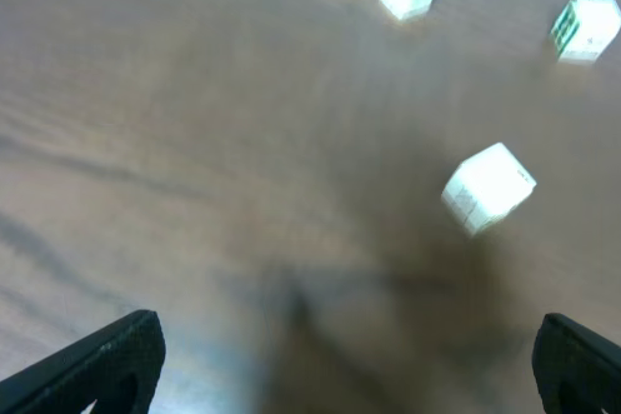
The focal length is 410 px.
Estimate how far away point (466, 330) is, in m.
0.204
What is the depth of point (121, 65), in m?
0.257
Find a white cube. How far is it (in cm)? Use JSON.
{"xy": [490, 184], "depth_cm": 21.3}
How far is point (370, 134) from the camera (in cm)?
25.4
